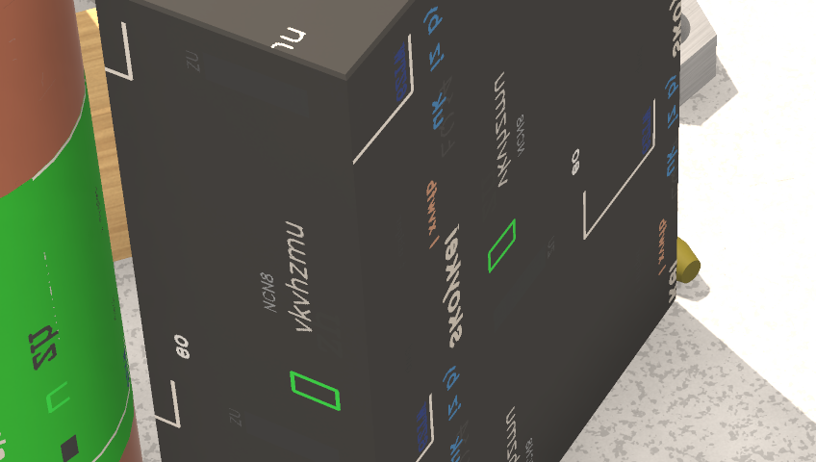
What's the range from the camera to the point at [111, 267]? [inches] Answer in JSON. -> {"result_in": 33.8}
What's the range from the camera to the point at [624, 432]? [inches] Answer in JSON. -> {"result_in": 37.0}
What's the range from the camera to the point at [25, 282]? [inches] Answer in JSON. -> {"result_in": 32.1}
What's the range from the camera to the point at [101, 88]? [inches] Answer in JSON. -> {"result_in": 37.7}
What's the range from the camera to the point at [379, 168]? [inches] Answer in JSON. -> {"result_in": 29.9}
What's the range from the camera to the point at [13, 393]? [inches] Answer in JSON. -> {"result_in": 32.9}
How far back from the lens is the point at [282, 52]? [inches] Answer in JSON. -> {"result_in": 28.9}
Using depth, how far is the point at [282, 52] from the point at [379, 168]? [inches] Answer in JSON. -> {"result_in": 1.6}
